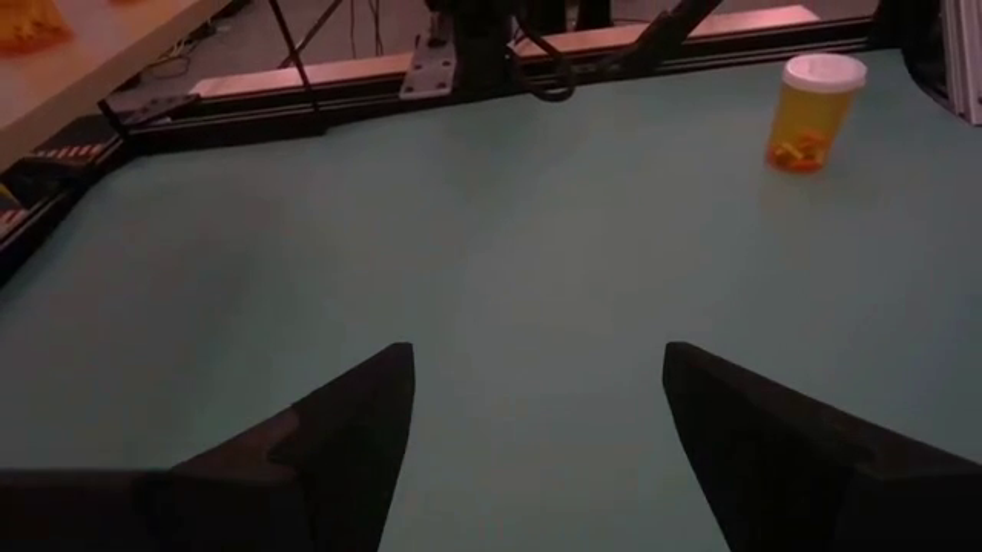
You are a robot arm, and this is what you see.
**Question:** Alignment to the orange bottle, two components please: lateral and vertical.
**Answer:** right by 19.2 cm, then up by 4.8 cm

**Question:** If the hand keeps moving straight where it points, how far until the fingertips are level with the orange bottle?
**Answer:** 23.7 cm

